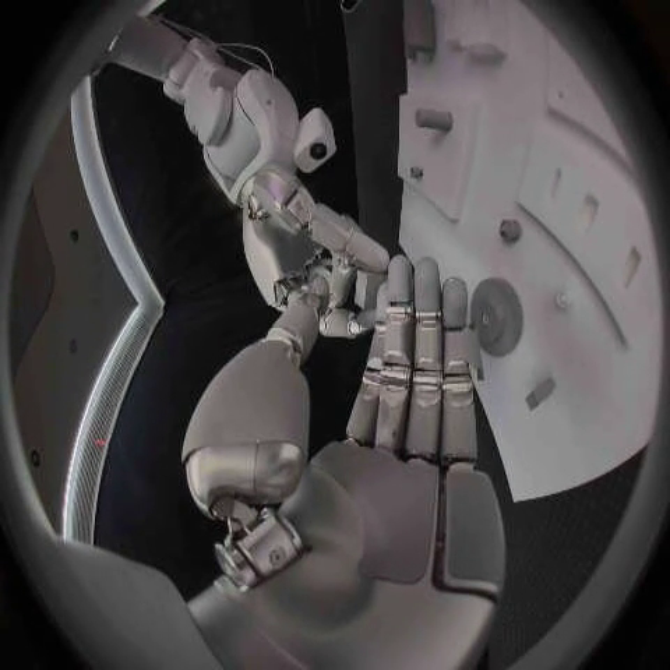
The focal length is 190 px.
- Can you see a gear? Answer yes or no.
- yes
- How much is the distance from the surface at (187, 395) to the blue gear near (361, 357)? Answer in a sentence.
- I can't see the blue gear here.
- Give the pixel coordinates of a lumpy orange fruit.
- This image doesn't seem to have a lumpy orange fruit in it.
